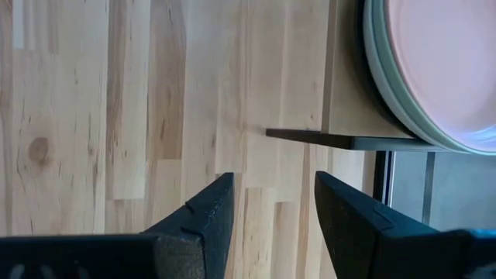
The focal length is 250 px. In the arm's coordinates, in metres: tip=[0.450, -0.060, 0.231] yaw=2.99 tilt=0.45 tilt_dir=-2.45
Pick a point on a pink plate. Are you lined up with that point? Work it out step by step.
Pink plate: pixel (442, 29)
Where the gripper would land: (206, 149)
Error right in the image ≈ 0.171 m
Error up in the image ≈ 0.108 m
Image right, in the arm's axes = (cos(yaw), sin(yaw)) = (cos(2.99), sin(2.99)) = (-0.989, 0.151)
Image up, in the arm's axes = (-sin(yaw), cos(yaw)) = (-0.151, -0.989)
Move = error right × image right + error up × image up = 0.171 × (-0.989, 0.151) + 0.108 × (-0.151, -0.989) = (-0.185, -0.081) m
Target = tip + move = (0.450, -0.060) + (-0.185, -0.081) = (0.265, -0.141) m
Length of the move = √((-0.185)² + (-0.081)²) = 0.202 m
Lined up (within 0.02 m)? 0.202 ≥ 0.02, so no
